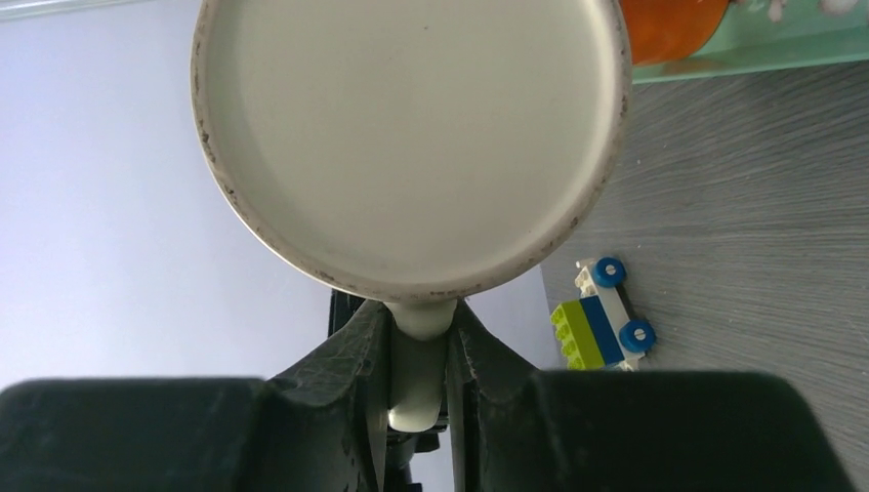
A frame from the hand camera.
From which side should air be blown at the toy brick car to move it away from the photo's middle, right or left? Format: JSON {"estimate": "left"}
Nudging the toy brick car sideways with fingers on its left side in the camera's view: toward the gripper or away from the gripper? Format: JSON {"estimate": "away from the gripper"}
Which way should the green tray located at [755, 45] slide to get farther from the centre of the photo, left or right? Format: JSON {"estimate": "right"}
